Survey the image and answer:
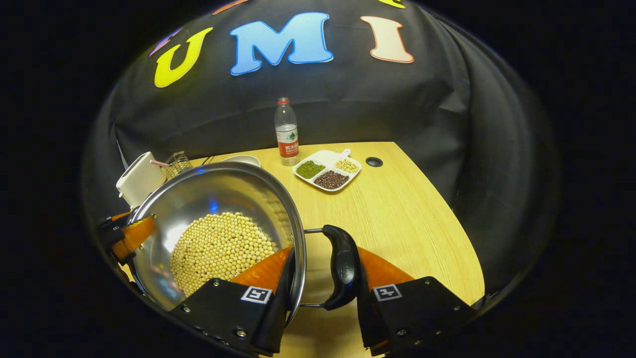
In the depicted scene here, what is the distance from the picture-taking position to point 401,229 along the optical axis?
0.276m

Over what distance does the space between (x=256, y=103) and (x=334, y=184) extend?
421mm

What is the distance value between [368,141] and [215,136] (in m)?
0.628

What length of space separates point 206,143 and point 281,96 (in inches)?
15.25

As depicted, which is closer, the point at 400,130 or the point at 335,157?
the point at 335,157

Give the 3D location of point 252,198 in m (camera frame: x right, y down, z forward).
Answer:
(-0.087, 0.023, 0.195)

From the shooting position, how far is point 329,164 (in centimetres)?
45.8

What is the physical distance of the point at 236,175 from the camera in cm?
19.0

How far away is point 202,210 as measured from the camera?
0.202 meters

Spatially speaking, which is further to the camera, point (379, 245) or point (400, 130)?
point (400, 130)

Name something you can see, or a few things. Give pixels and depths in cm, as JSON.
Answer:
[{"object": "pot", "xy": [218, 199], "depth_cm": 20.7}, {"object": "wooden table", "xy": [397, 214], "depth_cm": 30.9}]

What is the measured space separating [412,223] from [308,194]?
0.251 m

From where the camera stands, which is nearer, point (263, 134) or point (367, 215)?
point (367, 215)

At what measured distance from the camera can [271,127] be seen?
54.0 cm

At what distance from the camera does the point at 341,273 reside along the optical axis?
9.1cm

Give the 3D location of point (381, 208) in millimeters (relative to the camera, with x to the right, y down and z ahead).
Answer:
(138, 63, 329)

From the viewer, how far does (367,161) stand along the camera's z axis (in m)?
0.482

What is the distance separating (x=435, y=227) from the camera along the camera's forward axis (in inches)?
10.29
